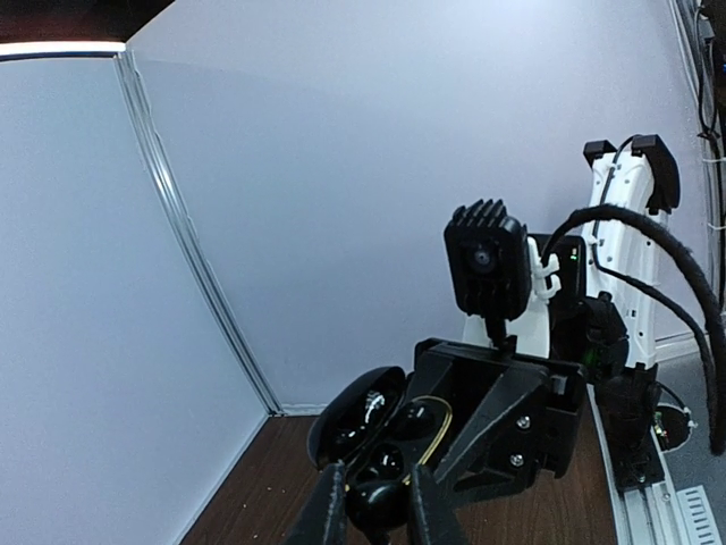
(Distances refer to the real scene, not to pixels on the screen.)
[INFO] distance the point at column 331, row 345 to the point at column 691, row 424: 689 mm
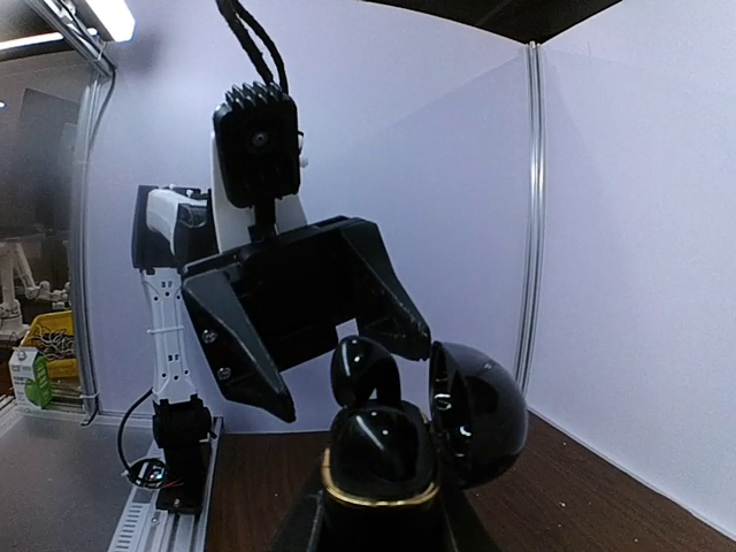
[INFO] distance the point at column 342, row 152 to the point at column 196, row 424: 564 mm
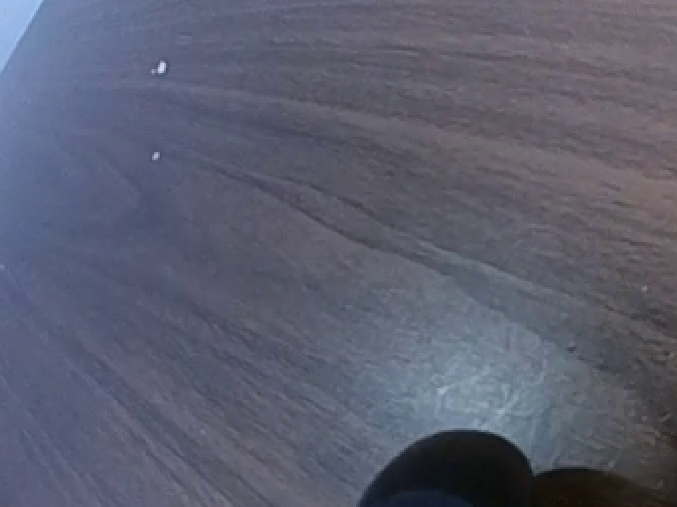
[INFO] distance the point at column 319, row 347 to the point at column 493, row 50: 82 mm
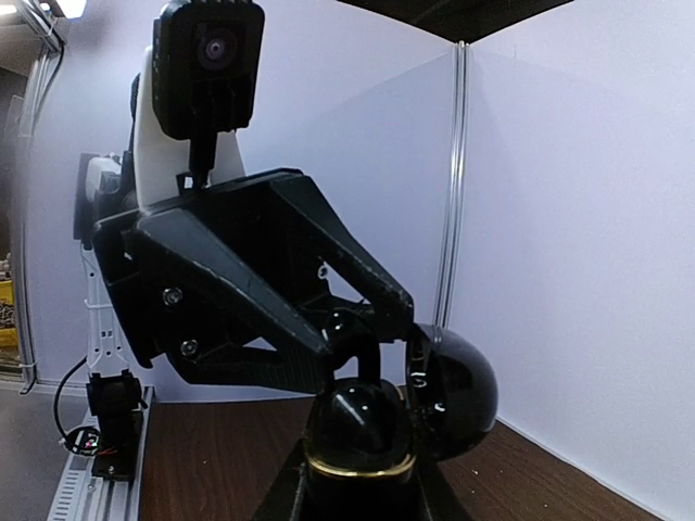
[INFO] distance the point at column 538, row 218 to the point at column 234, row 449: 727 mm
